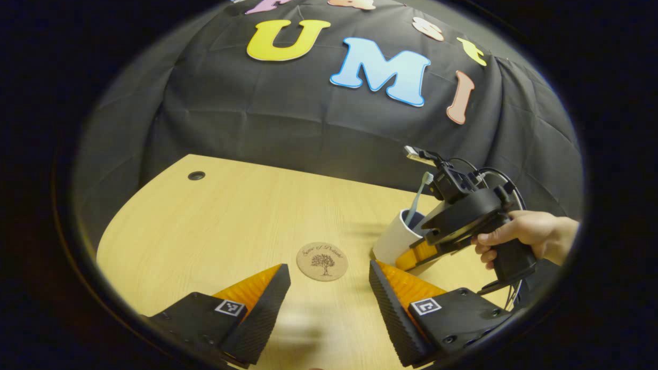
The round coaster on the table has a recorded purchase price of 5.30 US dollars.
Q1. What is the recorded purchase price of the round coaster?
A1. The recorded purchase price of the round coaster is 5.30 US dollars.

Q2. What's the distance to the round cork coaster at (322, 261) from the camera position in inches? Leave out the unit.
A2. 11.1

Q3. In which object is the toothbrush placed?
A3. The toothbrush is in the white cup.

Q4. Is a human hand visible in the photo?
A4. Yes, a human hand is visible on the right side of the photo.

Q5. Checking: how far is the point at (346, 170) from the round cork coaster at (322, 261) in inches? Leave out the unit.
A5. 22.0

Q6. Tell me if the point at (359, 156) is farther away than the wooden tabletop at (229, 222). (Y/N)
A6. Y

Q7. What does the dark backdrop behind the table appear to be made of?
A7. The dark backdrop appears to be made of fabric.

Q8. The white cup at (395, 239) is how far from the camera in inches? Leave out the unit.
A8. 10.7

